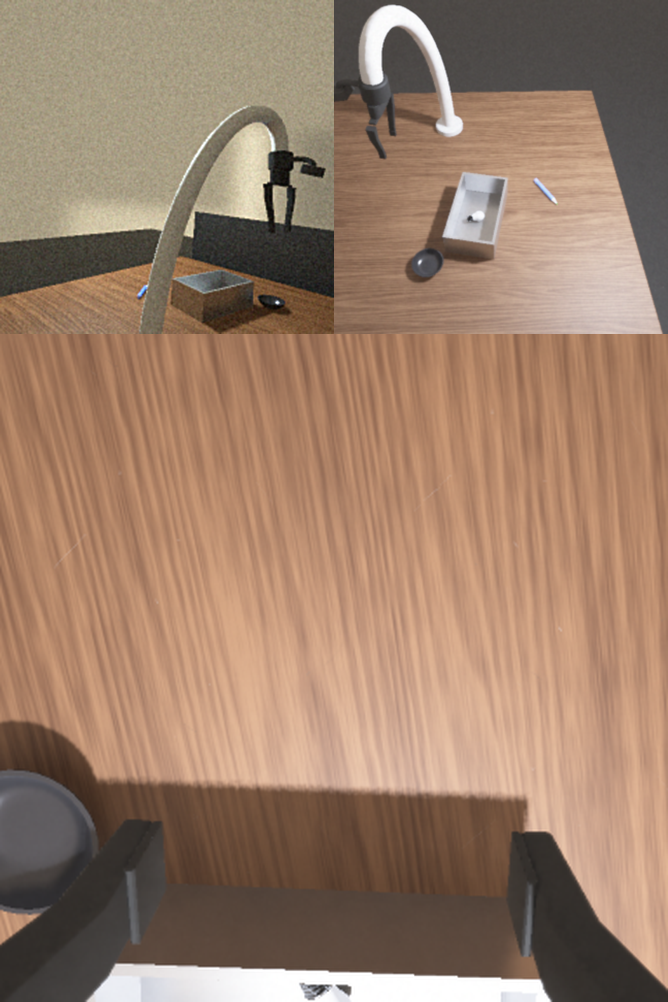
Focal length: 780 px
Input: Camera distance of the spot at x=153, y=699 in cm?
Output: The camera is 41.4 cm from the spot at x=153, y=699.
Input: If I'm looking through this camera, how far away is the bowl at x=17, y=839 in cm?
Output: The depth is 43.1 cm.
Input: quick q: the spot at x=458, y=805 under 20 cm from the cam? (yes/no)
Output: No
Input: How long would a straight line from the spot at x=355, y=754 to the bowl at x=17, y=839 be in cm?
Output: About 19.1 cm apart.
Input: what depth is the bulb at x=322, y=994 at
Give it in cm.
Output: Roughly 42.3 cm from the viewpoint.
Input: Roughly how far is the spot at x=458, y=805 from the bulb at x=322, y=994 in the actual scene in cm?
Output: About 12.6 cm, straight-line.
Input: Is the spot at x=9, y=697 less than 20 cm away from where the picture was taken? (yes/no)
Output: No
